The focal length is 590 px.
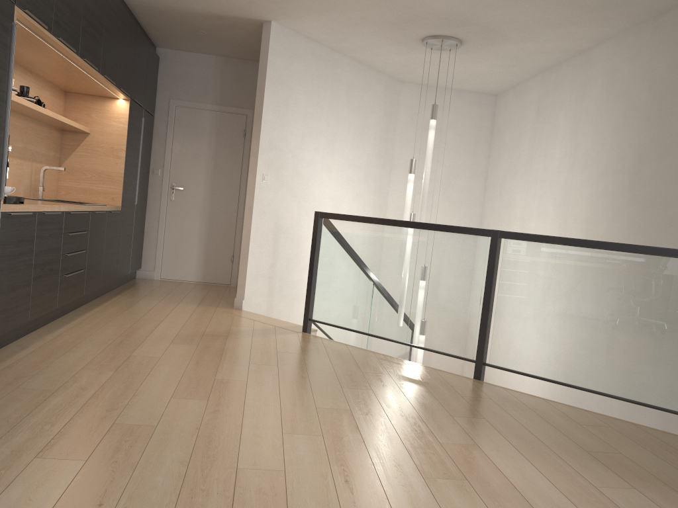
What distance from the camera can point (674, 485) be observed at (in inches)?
97.7

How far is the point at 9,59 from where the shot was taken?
121 inches

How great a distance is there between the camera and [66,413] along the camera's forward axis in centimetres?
255

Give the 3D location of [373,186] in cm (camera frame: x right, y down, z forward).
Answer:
(41, -81, 698)

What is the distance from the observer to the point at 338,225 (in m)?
4.66

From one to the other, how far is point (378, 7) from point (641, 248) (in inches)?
111

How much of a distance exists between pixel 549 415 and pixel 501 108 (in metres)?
4.76

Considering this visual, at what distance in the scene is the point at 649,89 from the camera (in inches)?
170

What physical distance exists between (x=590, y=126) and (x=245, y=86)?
389 centimetres

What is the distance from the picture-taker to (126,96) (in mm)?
5521

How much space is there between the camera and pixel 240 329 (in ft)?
15.3

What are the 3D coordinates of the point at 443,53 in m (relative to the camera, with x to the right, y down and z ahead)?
(1.04, -1.99, 5.84)

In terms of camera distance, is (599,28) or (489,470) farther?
(599,28)

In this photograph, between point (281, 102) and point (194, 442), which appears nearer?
point (194, 442)

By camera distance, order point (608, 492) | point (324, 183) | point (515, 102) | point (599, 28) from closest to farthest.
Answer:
point (608, 492)
point (599, 28)
point (324, 183)
point (515, 102)

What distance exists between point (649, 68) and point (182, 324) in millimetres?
4038

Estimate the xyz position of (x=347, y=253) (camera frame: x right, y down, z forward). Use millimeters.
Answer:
(65, -8, 4605)

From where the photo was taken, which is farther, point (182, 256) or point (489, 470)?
point (182, 256)

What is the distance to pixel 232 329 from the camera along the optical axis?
4663 millimetres

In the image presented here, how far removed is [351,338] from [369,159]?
7.91 feet

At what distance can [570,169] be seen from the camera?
17.6ft

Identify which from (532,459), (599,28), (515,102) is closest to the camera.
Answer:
(532,459)

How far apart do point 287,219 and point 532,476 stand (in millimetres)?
3925
